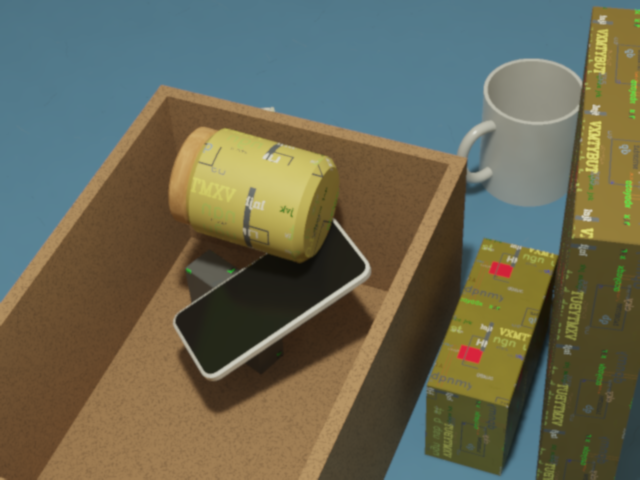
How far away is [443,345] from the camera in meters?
0.952

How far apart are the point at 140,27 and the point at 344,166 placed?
45.2 centimetres

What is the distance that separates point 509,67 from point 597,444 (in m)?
0.398

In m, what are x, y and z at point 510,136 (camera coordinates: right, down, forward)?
(0.165, -0.090, 1.118)

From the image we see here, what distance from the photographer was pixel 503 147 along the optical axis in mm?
1132

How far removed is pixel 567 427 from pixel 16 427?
39.5 centimetres

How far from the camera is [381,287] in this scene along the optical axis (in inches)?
43.51

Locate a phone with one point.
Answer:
(267,303)

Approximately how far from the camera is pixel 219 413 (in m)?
1.026

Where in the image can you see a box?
[489,356]

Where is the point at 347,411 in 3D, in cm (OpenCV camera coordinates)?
(1.7, 10.9, 81.9)

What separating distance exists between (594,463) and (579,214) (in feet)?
0.760

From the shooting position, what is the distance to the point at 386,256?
1074 millimetres

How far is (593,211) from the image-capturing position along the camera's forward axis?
0.761m

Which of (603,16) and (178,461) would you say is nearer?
(603,16)

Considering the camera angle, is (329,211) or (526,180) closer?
(329,211)

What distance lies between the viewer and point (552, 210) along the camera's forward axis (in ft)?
3.829

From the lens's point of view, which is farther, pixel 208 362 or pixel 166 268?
pixel 166 268

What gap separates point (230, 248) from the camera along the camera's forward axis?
3.767 ft
